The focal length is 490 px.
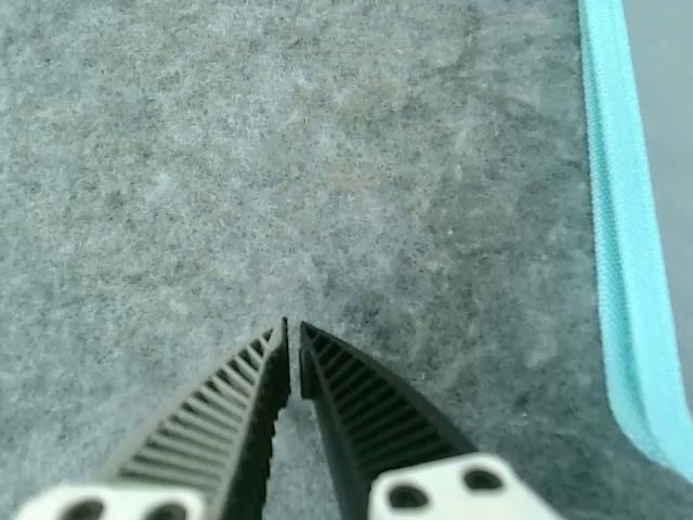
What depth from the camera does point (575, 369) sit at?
0.141 m

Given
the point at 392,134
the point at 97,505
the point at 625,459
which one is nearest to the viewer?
the point at 97,505

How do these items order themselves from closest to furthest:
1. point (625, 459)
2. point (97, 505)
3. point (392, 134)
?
point (97, 505) → point (625, 459) → point (392, 134)

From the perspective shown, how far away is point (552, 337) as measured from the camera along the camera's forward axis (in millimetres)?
143

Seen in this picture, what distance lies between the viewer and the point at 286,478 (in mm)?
142

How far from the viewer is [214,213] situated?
0.164 meters

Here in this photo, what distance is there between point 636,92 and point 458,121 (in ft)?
0.189

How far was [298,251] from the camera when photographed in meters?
0.157

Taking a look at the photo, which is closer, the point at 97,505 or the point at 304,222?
the point at 97,505

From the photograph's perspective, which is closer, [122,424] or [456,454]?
[456,454]

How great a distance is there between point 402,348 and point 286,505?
5.5cm

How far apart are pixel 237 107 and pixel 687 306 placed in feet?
0.513

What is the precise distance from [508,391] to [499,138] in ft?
0.263

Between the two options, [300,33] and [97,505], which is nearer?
[97,505]

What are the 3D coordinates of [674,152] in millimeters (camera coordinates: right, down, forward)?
(103, -34, 153)

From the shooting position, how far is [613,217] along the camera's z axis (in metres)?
0.151

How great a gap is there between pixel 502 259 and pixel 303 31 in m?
0.109

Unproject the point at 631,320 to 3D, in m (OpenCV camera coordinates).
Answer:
(0.083, 0.017, 0.142)

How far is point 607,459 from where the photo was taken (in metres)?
0.134

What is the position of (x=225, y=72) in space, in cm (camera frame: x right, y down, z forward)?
(-4.3, -6.9, 17.9)

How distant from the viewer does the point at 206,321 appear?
155 millimetres

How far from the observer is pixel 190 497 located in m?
0.072

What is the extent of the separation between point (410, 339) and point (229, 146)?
9.0cm
